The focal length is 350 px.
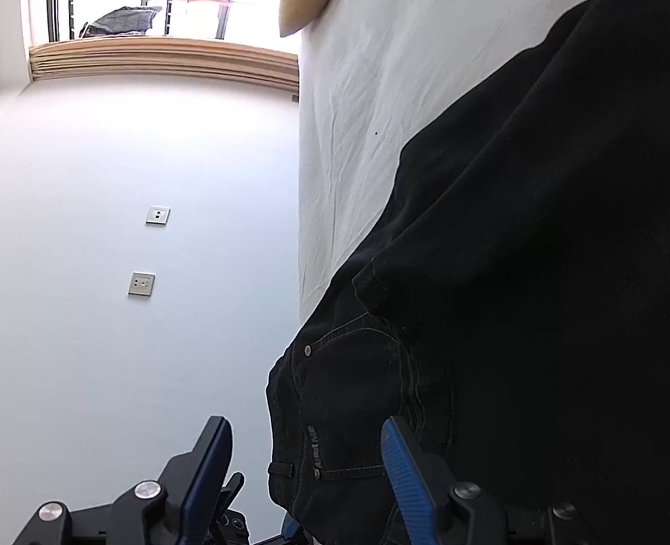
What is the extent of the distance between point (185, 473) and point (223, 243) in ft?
4.784

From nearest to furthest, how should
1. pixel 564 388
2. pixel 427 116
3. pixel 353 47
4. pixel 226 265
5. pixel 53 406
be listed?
pixel 564 388 → pixel 427 116 → pixel 353 47 → pixel 53 406 → pixel 226 265

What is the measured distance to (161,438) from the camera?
0.984 meters

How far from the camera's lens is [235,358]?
1228 mm

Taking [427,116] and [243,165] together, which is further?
[243,165]

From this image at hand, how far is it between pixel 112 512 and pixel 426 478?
0.083 meters

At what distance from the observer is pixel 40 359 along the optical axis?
0.925 meters

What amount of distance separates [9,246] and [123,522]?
172.2cm

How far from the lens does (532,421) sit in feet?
0.426

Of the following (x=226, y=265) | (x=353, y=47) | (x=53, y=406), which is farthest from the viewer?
(x=226, y=265)

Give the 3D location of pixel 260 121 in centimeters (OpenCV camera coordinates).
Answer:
(-44.2, -96.4, 202.6)

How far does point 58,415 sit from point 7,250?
811 millimetres

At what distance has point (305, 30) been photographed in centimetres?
86.7

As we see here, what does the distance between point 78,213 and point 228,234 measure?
0.725 metres

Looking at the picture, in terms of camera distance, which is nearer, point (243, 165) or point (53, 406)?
point (53, 406)

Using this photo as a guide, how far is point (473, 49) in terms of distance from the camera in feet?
0.642

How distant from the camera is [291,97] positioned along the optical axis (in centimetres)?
229.6

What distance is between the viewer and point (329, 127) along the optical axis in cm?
50.2

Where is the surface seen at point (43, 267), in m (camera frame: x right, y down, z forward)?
(-1.196, -0.075, 1.086)

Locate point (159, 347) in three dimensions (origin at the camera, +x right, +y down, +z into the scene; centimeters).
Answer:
(-63.6, 25.7, 113.4)

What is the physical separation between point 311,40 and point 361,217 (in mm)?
751

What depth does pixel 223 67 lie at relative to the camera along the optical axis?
204.8cm
